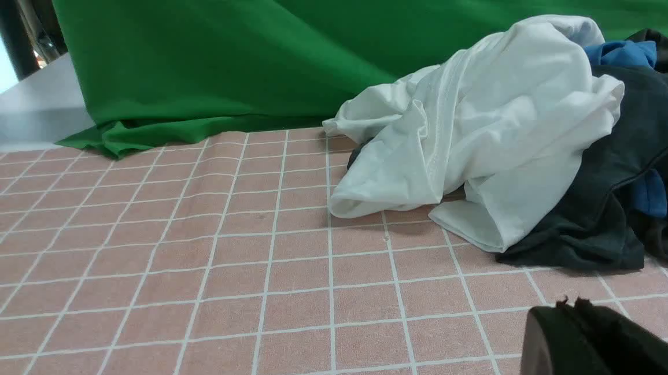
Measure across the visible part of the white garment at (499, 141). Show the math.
Actual span ≈ 24.1 cm
Edge pixels: (333, 214), (623, 87)
Span in the image = √((623 − 333)² + (214 − 87)²) = 317 px
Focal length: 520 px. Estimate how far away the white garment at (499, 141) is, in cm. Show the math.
Distance = focal length × actual span ÷ span in the image = 520 × 24.1 ÷ 317 = 39.5 cm
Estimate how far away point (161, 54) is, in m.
0.590
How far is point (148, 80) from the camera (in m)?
0.603
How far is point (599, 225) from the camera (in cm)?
39.0
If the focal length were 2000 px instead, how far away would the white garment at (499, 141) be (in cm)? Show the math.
Distance = focal length × actual span ÷ span in the image = 2000 × 24.1 ÷ 317 = 152.1 cm
